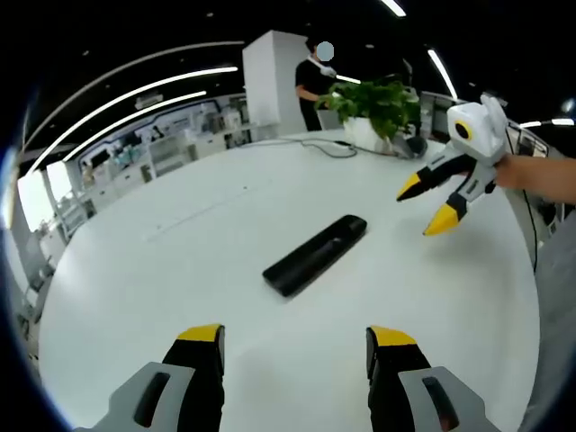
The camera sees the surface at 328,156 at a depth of 57 centimetres.
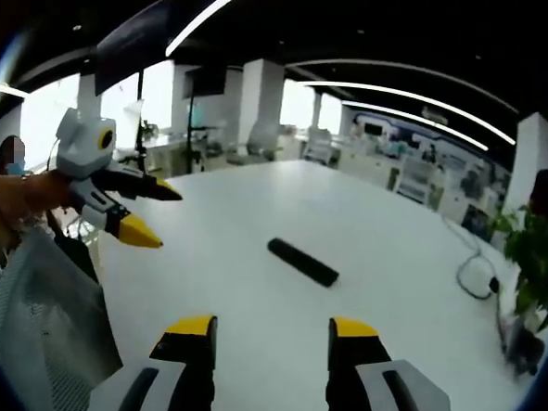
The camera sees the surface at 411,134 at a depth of 361 centimetres.
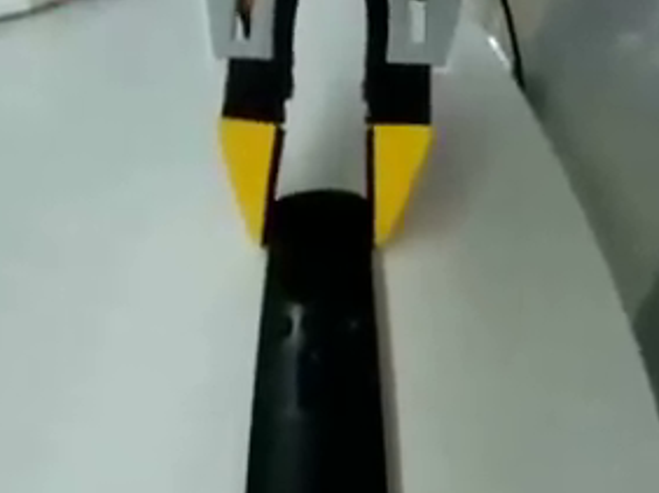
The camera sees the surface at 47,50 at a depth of 40 centimetres.
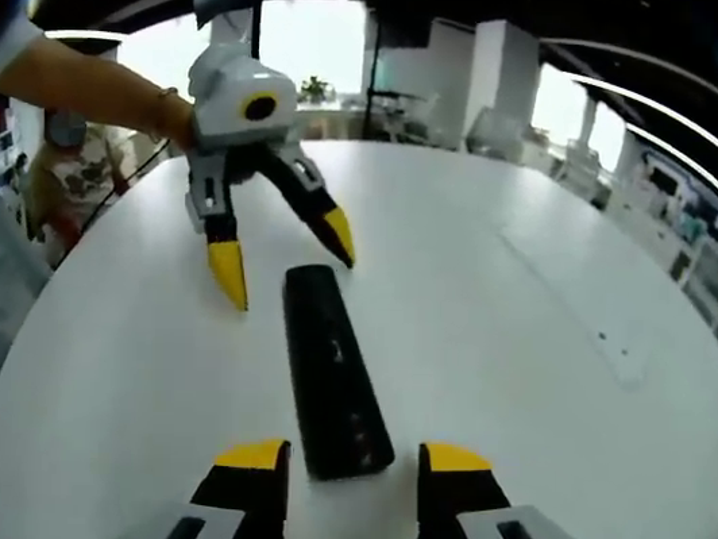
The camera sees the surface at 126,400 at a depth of 12 centimetres.
